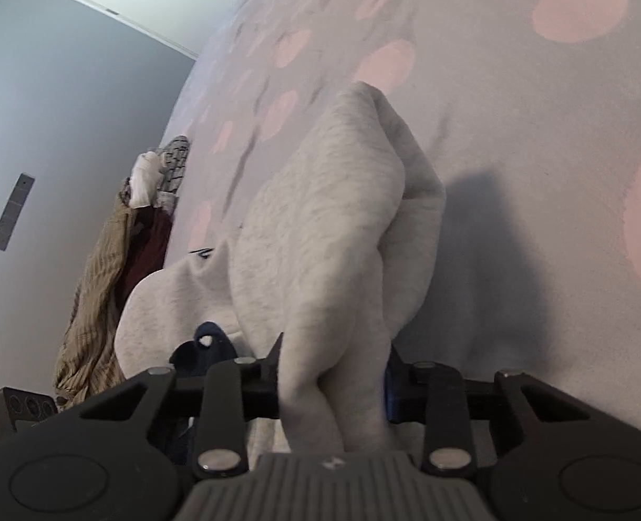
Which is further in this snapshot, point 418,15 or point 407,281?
point 418,15

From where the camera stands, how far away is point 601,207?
13.5cm

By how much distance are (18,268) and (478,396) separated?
2.029 m

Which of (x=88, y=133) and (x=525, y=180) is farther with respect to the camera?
(x=88, y=133)

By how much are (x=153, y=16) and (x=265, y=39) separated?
89.68 inches

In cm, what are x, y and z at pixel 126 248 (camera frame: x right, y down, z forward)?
(-33.1, -1.8, 61.4)

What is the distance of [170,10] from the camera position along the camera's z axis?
217.9 centimetres

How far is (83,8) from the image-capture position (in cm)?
199.3

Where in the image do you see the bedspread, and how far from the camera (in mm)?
(579, 224), 142 mm

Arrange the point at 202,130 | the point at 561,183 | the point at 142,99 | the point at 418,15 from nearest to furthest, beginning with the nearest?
the point at 561,183 < the point at 418,15 < the point at 202,130 < the point at 142,99

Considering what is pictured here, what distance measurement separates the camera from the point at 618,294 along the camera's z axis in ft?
0.395

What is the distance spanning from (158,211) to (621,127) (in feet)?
2.132

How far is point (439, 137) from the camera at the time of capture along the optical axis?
22.6 centimetres

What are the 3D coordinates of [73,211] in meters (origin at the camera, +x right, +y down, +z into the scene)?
(-1.280, -0.246, 1.734)

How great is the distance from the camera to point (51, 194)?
1.668m

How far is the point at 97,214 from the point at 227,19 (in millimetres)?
1171

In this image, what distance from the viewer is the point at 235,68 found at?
0.768 meters

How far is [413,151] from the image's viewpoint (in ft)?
0.443
